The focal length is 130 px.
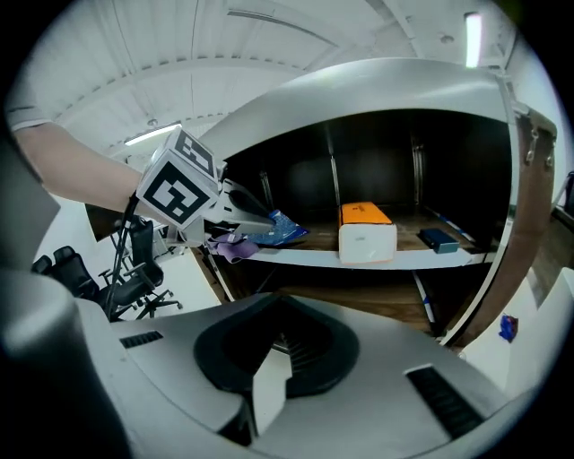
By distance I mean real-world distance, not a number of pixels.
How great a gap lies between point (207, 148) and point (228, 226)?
0.107 m

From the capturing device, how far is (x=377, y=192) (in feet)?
1.656

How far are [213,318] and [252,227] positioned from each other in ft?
0.470

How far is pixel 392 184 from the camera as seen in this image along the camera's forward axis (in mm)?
464

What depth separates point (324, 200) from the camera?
61.9 cm

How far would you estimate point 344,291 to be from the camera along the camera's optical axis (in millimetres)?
501

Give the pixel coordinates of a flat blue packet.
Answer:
(285, 230)

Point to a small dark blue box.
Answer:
(441, 239)

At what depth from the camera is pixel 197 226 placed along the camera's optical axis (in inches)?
5.49

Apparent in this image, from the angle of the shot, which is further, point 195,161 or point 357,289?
point 357,289

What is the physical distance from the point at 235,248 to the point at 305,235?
0.650 feet

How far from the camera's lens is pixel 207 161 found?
0.431ft

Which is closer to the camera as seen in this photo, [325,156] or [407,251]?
[407,251]

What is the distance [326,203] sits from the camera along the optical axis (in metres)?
0.620

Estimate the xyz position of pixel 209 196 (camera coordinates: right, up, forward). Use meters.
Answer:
(-0.072, 0.030, 0.118)

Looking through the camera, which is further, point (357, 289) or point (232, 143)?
point (357, 289)

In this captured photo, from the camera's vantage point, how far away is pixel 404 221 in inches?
12.28

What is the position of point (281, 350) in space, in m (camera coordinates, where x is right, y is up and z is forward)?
(-0.020, -0.635, 0.559)

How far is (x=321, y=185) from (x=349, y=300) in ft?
1.660
